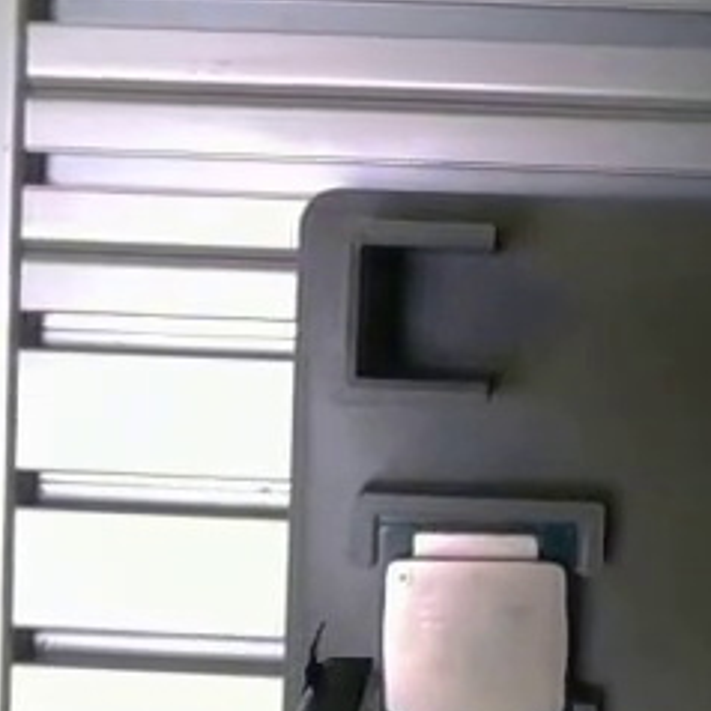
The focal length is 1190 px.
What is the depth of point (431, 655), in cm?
27.0
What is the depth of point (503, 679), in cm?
27.0
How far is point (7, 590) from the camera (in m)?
0.295
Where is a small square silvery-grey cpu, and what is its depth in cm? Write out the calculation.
Position in the image: (473, 628)
Edge pixels: (383, 649), (566, 649)
Size in pixels = 566 - 383 = 183 px
Real size: about 4.2 cm
Distance = focal length * real size / size in pixels = 1190 * 4.2 / 183 = 27.3 cm
